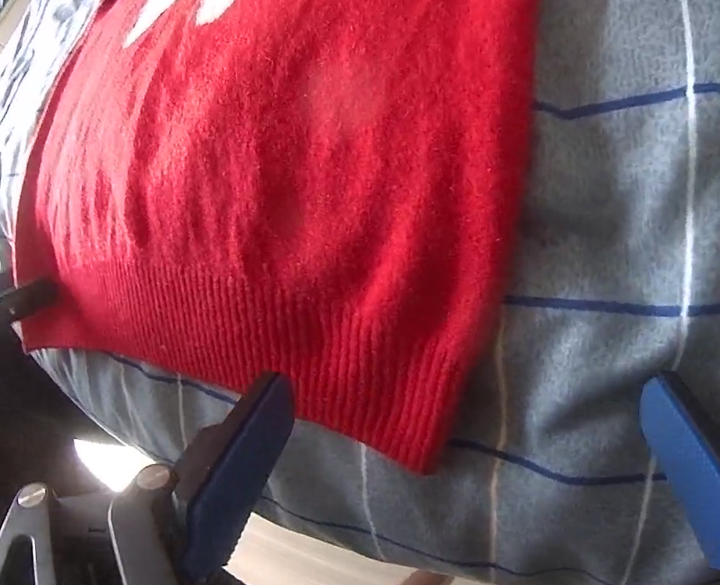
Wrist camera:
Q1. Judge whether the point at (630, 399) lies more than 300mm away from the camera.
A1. no

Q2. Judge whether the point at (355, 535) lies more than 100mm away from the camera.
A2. yes

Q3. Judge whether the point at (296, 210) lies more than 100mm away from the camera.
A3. yes

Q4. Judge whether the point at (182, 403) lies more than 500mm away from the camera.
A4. no

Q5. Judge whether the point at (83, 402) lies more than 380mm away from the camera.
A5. no

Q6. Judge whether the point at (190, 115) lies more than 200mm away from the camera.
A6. no

